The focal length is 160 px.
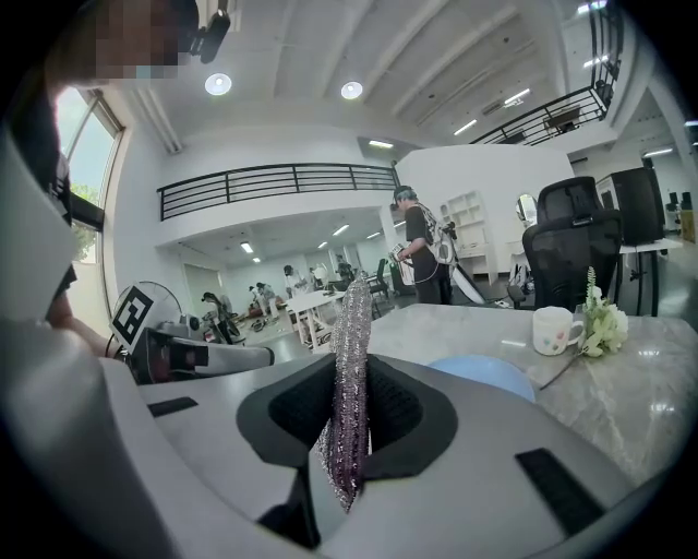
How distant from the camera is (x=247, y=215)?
9.299 feet

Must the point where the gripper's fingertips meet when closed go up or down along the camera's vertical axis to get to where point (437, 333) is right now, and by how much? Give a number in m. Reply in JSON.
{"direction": "down", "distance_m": 0.163}

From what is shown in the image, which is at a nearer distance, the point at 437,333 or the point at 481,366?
the point at 481,366

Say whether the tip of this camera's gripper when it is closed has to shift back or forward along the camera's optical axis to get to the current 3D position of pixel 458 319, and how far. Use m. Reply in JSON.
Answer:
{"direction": "forward", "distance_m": 0.477}

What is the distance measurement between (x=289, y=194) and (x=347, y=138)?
8.316ft

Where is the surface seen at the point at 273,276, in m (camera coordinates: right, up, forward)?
(-2.374, -0.089, 4.752)

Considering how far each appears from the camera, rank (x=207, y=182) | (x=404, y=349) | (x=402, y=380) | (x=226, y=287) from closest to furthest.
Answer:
(x=402, y=380) → (x=404, y=349) → (x=207, y=182) → (x=226, y=287)

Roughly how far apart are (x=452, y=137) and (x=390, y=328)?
606.4 centimetres

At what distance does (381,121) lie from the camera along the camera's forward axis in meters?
3.938

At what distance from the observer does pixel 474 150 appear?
2.388 metres

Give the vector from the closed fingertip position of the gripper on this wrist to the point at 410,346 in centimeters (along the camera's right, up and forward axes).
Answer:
(20.8, -19.4, 41.1)

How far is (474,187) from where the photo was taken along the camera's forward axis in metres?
2.659

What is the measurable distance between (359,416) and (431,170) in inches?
181.14

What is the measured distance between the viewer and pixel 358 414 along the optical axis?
0.079 m

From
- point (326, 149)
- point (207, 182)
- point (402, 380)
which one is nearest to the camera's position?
point (402, 380)

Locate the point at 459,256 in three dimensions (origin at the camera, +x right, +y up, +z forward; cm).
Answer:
(232.6, 38.2, 317.5)

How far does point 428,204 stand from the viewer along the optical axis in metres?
3.743

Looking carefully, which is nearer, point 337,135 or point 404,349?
point 404,349

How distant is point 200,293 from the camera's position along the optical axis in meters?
3.556

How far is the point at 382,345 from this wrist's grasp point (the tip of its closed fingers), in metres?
0.536

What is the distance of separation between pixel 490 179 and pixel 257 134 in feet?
16.705

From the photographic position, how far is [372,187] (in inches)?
164.73

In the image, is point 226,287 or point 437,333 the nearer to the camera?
point 437,333

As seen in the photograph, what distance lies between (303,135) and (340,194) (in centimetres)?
187.7

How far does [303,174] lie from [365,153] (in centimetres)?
208.5

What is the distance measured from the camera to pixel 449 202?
127.97 inches

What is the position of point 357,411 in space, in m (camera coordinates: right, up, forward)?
(0.003, -0.079, 0.080)
